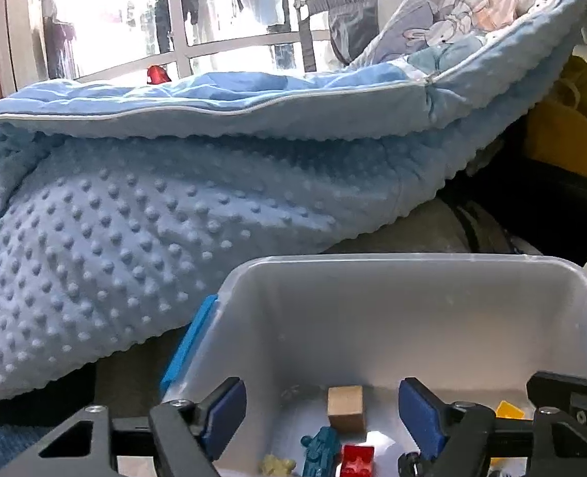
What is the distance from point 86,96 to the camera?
34.7 centimetres

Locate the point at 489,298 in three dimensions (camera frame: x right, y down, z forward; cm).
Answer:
(15.1, 4.3, 26.9)

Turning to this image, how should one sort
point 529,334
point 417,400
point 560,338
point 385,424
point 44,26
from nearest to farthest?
1. point 417,400
2. point 560,338
3. point 529,334
4. point 385,424
5. point 44,26

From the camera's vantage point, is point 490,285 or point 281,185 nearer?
point 490,285

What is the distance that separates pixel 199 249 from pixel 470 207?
0.310m

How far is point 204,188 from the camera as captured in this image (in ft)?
1.049

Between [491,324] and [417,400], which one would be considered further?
[491,324]

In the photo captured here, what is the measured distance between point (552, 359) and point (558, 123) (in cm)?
30.2

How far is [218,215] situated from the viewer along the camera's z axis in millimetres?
313

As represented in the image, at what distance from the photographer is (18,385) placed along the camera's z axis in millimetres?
261

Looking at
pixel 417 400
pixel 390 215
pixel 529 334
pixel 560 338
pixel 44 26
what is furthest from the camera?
pixel 44 26

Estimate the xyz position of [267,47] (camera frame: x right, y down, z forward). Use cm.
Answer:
(-20.2, -135.7, 249.0)

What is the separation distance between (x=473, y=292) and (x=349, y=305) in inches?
3.90

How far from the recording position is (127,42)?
2146mm

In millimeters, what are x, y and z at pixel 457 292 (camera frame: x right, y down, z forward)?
(125, 39, 275)

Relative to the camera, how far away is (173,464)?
6.7 centimetres

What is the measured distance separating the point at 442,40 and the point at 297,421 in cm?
67.8

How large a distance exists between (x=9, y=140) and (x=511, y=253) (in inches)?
21.28

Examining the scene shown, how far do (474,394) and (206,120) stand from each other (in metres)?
0.346

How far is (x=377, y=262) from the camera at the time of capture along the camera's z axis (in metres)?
0.279

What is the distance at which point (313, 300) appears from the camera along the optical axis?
0.306 m

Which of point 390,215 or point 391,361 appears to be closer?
point 391,361

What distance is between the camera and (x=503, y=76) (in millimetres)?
334
